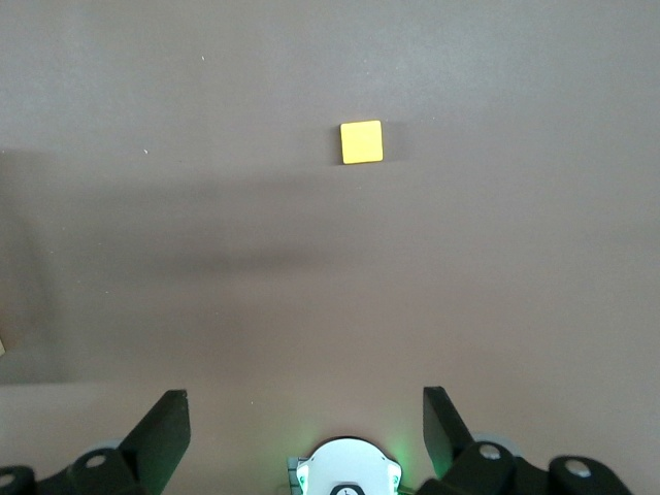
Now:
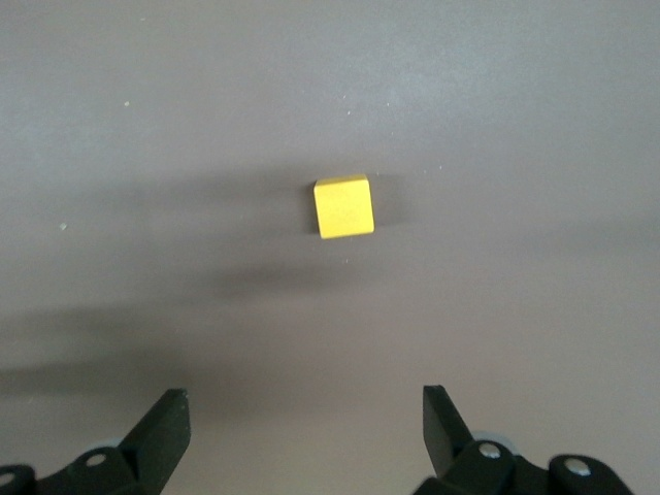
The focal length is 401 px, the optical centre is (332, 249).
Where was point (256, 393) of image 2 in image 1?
[283, 291]
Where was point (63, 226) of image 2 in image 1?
[146, 151]
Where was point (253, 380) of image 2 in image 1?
[282, 280]
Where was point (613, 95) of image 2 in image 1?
[562, 69]
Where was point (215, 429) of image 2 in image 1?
[249, 320]
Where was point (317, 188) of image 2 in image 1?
[342, 127]
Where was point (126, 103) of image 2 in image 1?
[203, 57]
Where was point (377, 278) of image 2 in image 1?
[382, 202]
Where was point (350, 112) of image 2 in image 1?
[369, 73]
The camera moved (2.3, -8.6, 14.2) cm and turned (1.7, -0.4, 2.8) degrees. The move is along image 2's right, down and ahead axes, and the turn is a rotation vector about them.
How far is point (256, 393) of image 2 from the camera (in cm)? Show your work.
Match in image 1: (283, 291)
Lens distortion: small
With the camera's turn undone = (283, 291) rotated by (-1.7, 0.4, -2.8) degrees = (288, 305)
Shift in y = 305 - 393 = -88 px
Pixels from centre = 305 - 249 = 56 px
Depth = (focal length * move down - pixels from centre * move ahead) / shift = (401 * (-8.6) - 56 * 14.2) / (-88) = (-3448.6 - 795.2) / (-88) = -4243.8 / (-88) = 48.2 cm
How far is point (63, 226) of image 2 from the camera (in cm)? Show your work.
Match in image 1: (146, 151)
Lens distortion: small
With the camera's turn undone = (146, 151) rotated by (-1.7, 0.4, -2.8) degrees = (146, 173)
Shift in x = 146 - 63 = 83 px
Pixels from centre = 146 - 332 = -186 px
Depth = (focal length * move right - pixels from centre * move ahead) / shift = (401 * 2.3 - (-186) * 14.2) / 83 = (922.3 - (-2641.2)) / 83 = 3563.5 / 83 = 42.9 cm
